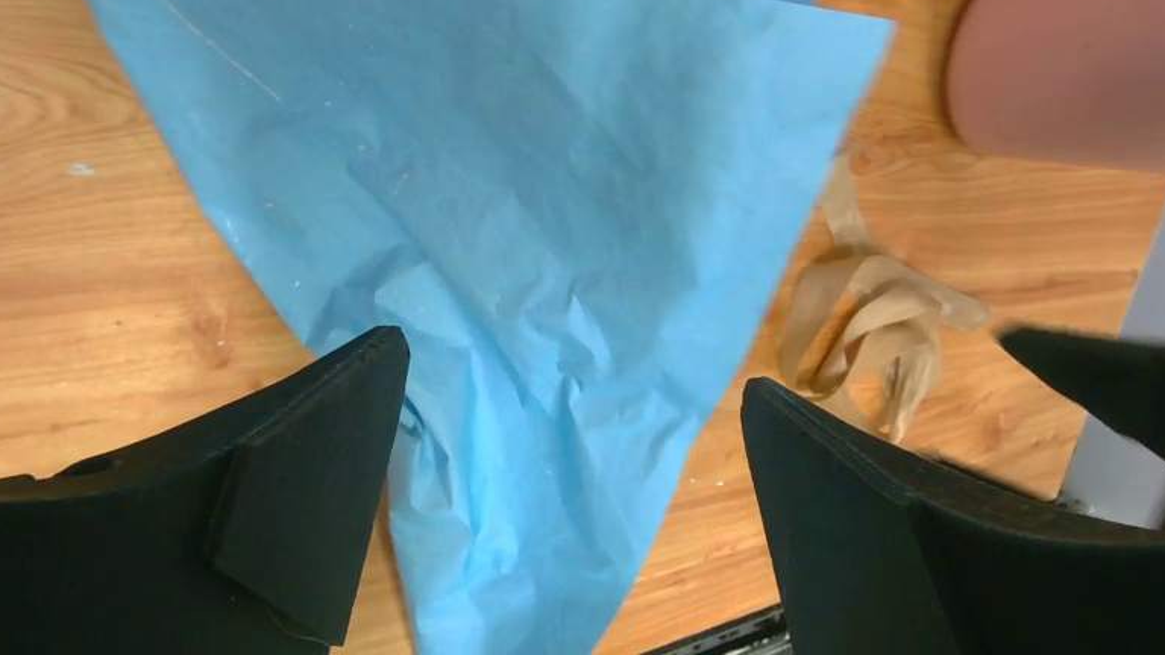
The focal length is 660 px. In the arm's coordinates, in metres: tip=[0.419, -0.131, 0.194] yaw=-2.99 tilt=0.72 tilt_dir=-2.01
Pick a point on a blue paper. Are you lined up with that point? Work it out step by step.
Blue paper: at (504, 140)
Going straight down, the gripper lands at: (433, 263)
Offset right in the picture ≈ 0.015 m
Offset up in the picture ≈ 0.048 m
Picture right, in the arm's axes = (cos(yaw), sin(yaw)) = (cos(-2.99), sin(-2.99)) = (-0.989, -0.151)
Picture up, in the arm's axes = (-sin(yaw), cos(yaw)) = (0.151, -0.989)
Move = offset right × picture right + offset up × picture up = 0.015 × (-0.989, -0.151) + 0.048 × (0.151, -0.989) = (-0.008, -0.050) m
Goal = tip + move = (0.419, -0.131) + (-0.008, -0.050) = (0.411, -0.181) m
Length of the move = √((-0.008)² + (-0.050)²) = 0.051 m
Lined up (within 0.02 m)? 0.051 ≥ 0.02, so no
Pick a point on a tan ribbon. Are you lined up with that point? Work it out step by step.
Tan ribbon: at (888, 340)
Going straight down, the gripper lands at: (433, 263)
Offset right in the picture ≈ 0.352 m
Offset up in the picture ≈ -0.105 m
Picture right, in the arm's axes = (cos(yaw), sin(yaw)) = (cos(-2.99), sin(-2.99)) = (-0.989, -0.151)
Picture up, in the arm's axes = (-sin(yaw), cos(yaw)) = (0.151, -0.989)
Move = offset right × picture right + offset up × picture up = 0.352 × (-0.989, -0.151) + (-0.105) × (0.151, -0.989) = (-0.364, 0.051) m
Goal = tip + move = (0.419, -0.131) + (-0.364, 0.051) = (0.055, -0.080) m
Length of the move = √((-0.364)² + 0.051²) = 0.368 m
Lined up (within 0.02 m)? 0.368 ≥ 0.02, so no
